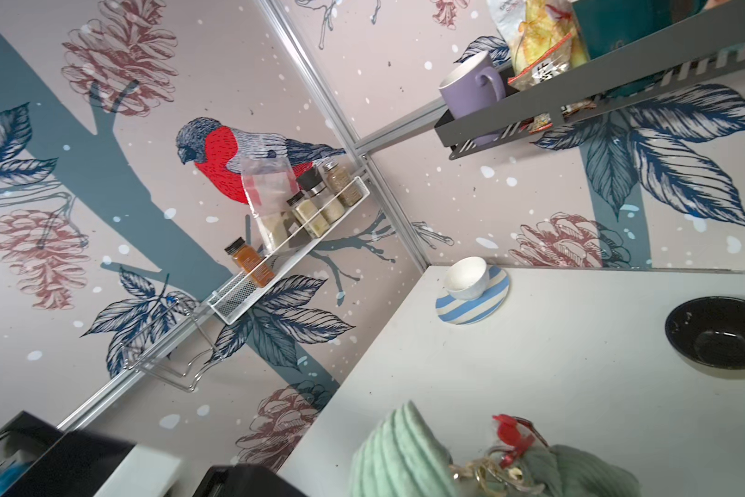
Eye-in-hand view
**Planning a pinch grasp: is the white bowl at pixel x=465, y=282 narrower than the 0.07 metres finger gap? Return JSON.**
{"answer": false}

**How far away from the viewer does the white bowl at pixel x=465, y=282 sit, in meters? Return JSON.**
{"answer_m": 0.815}

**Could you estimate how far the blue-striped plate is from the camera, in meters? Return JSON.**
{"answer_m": 0.793}

